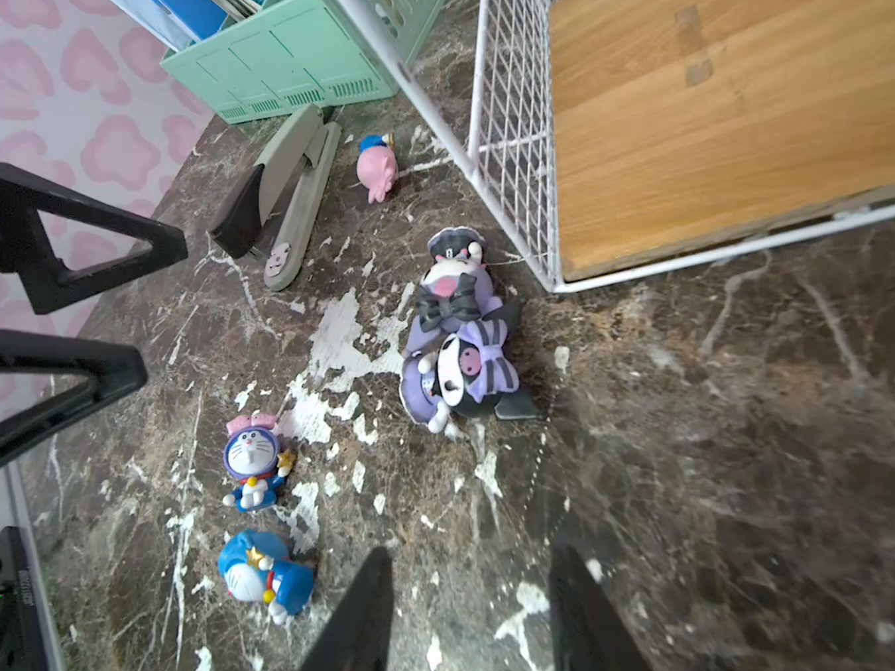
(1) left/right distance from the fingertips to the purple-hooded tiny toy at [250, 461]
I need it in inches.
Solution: Left 4.8 inches
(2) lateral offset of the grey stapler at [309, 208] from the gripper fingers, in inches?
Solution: Left 5.1 inches
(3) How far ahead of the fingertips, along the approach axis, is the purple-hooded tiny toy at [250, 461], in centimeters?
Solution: About 12.5 centimeters
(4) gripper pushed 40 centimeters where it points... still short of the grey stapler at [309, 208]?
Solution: Nope
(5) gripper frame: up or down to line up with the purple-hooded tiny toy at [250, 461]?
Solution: Down
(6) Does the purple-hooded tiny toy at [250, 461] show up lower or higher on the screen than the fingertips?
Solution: Higher
